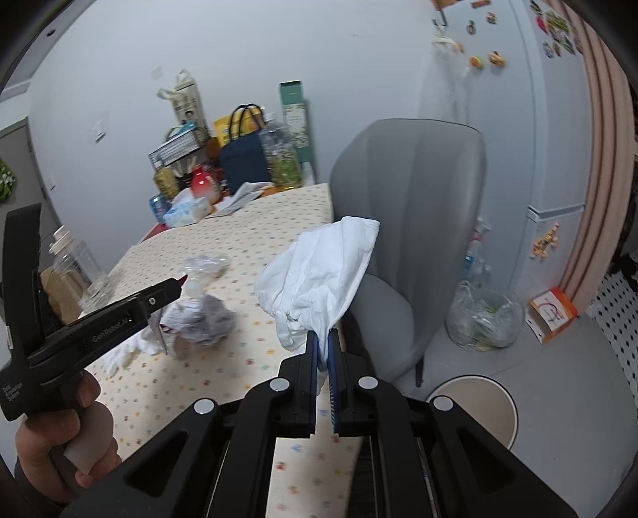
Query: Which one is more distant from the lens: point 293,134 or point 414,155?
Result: point 293,134
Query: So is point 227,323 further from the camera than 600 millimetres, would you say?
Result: No.
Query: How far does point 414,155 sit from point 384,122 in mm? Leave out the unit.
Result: 154
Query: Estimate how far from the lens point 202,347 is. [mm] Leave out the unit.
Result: 275
